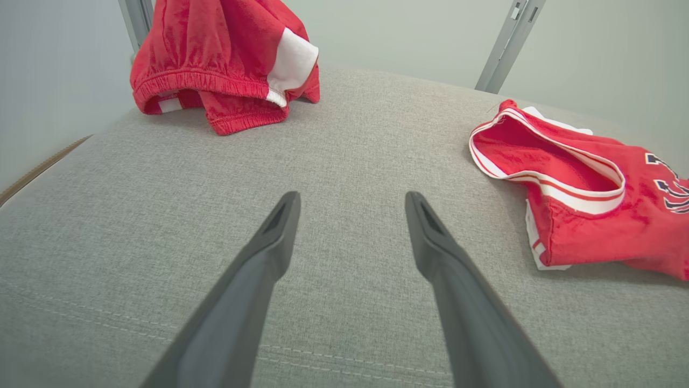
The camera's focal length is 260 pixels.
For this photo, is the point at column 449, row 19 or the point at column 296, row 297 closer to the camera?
the point at column 296, row 297
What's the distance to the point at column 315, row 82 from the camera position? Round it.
approximately 32 cm
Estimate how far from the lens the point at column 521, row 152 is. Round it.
approximately 27 cm
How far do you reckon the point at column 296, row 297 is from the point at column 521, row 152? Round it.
approximately 26 cm
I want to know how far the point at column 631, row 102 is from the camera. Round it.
approximately 73 cm
